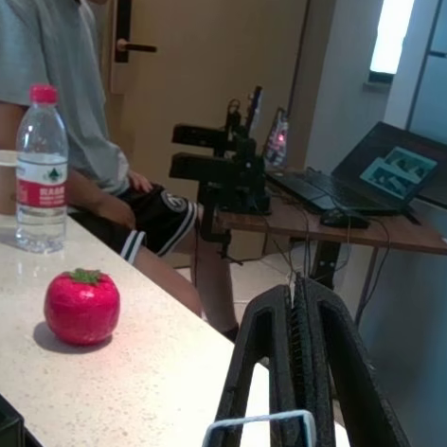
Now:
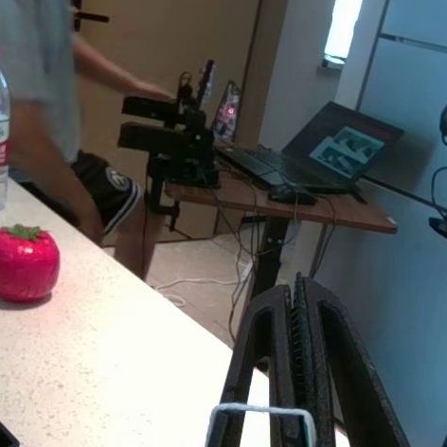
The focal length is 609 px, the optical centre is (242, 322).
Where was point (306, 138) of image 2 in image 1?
[356, 160]
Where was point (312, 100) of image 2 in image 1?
[360, 121]
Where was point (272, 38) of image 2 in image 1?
[316, 58]
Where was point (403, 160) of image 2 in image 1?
out of view
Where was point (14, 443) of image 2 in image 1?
out of view
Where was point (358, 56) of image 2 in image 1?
[407, 75]
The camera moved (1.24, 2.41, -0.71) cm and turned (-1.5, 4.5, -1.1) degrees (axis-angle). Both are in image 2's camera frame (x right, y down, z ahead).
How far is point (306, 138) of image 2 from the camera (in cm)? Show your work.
Match in image 1: (356, 160)
Lens distortion: small
With the camera's turn undone = (356, 160) rotated by (1.5, -4.5, 1.1) degrees = (311, 147)
Parallax in y = 147 - 138 = 9 px, too small to triangulate
Estimated depth: about 165.0 cm
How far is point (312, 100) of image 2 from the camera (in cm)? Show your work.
Match in image 1: (360, 121)
Lens distortion: small
With the camera's turn undone = (360, 121) rotated by (1.5, -4.5, 1.1) degrees = (316, 108)
Parallax in y = 108 - 100 = 8 px, too small to triangulate
Estimated depth: about 347.3 cm
